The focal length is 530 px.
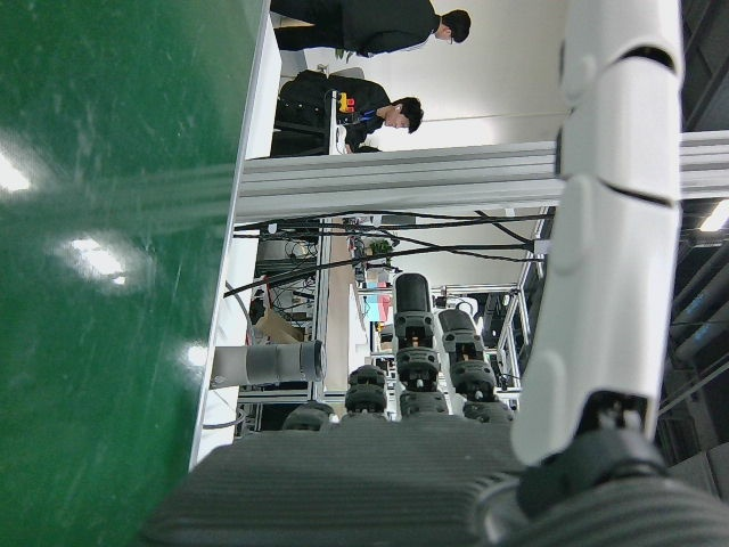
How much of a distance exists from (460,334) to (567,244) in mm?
170

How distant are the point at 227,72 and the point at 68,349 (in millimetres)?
228

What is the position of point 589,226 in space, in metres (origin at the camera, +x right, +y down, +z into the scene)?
(0.027, -0.006, 0.063)

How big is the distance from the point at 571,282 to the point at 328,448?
1.83 inches

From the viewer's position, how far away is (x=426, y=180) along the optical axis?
50.7 cm

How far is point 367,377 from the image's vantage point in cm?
20.4

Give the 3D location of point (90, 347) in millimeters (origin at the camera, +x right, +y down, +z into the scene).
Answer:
(-92, 23, 176)

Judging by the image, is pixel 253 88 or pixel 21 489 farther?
pixel 253 88

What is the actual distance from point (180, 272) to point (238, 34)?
0.198m

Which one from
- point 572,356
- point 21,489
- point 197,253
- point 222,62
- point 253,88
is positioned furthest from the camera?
point 253,88

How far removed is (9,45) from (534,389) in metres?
0.163

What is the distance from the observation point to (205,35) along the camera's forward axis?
0.976 feet

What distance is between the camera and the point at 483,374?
0.211m

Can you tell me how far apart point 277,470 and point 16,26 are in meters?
0.147

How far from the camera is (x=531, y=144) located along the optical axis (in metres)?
0.515

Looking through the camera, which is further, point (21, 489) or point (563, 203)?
point (21, 489)

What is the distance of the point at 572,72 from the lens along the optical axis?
8.2 centimetres

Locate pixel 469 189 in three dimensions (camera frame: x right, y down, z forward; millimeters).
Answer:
(98, -83, 501)

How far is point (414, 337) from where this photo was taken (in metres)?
0.226

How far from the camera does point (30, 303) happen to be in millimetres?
148

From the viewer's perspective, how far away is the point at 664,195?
0.062m

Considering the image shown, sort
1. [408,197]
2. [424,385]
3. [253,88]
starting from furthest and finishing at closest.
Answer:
1. [408,197]
2. [253,88]
3. [424,385]

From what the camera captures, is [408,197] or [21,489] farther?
[408,197]
